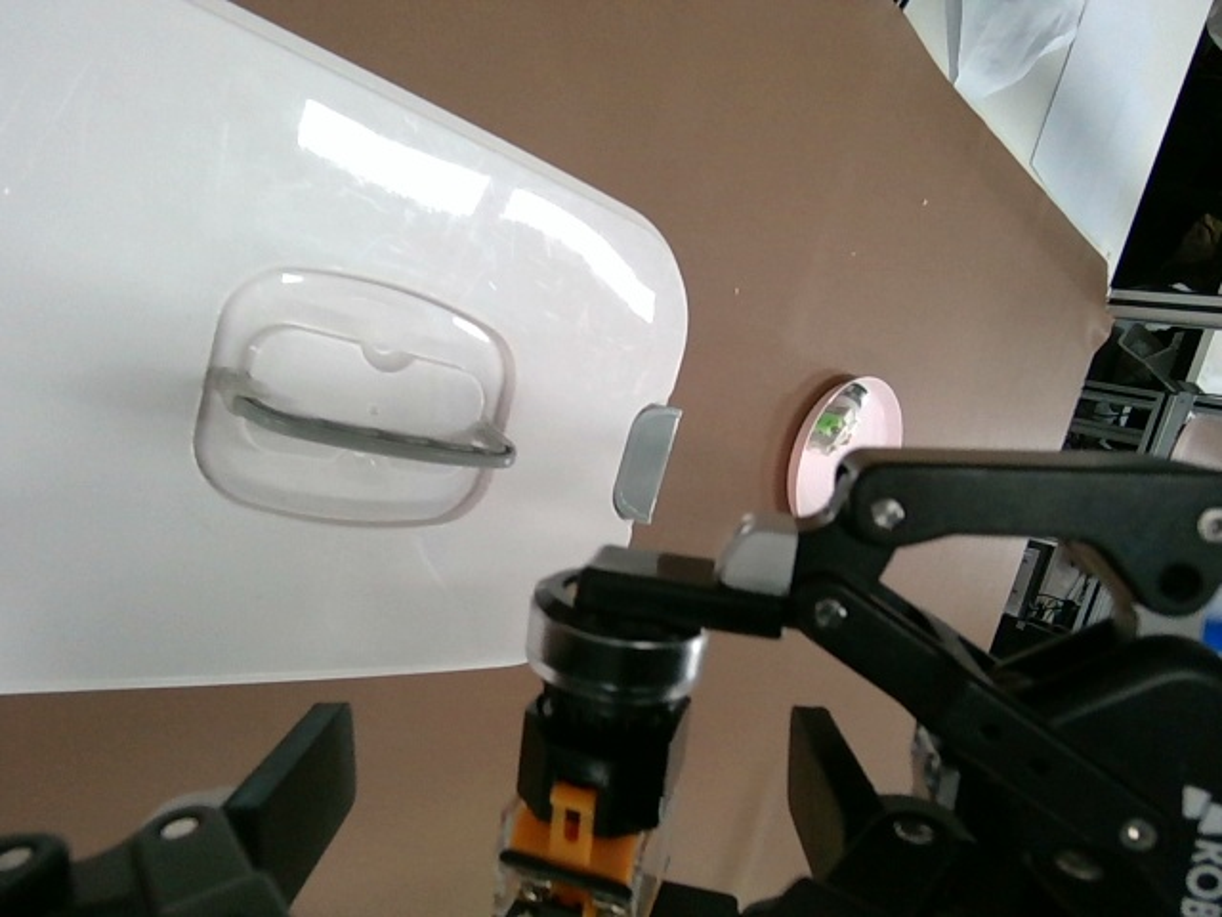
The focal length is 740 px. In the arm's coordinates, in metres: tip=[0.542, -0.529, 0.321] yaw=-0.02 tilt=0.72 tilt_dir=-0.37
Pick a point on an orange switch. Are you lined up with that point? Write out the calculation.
Orange switch: pixel (606, 734)
Where the gripper would land if it went straight down: (313, 523)
Gap right in the image ~ 0.012 m
Gap up in the image ~ -0.005 m
Image right, in the arm's axes = (cos(yaw), sin(yaw)) = (cos(-0.02), sin(-0.02)) = (1.000, -0.020)
Image up, in the arm's axes = (-sin(yaw), cos(yaw)) = (0.020, 1.000)
Move = gap right * image right + gap up * image up = 0.012 * (1.000, -0.020) + (-0.005) * (0.020, 1.000) = (0.012, -0.005) m
New position = tip + move = (0.542, -0.529) + (0.012, -0.005) = (0.554, -0.534) m
Distance to move = sqrt(0.012**2 + (-0.005)**2) = 0.013 m
Lined up (within 0.02 m)? 0.013 < 0.02, so yes
